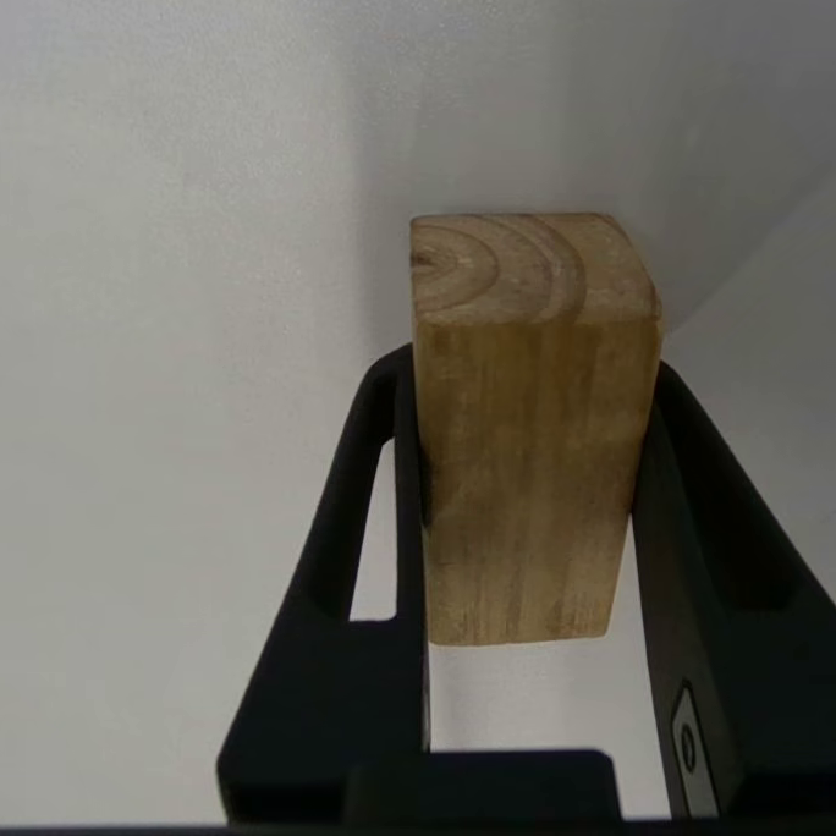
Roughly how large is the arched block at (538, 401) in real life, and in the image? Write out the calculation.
Actual span ≈ 6.0 cm
Endpoints: (534, 215), (544, 641)
Span in the image = sqrt((544 - 534)^2 + (641 - 215)^2) = 426 px
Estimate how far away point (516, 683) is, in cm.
17.5
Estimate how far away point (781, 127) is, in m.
0.104
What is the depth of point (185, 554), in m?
0.168
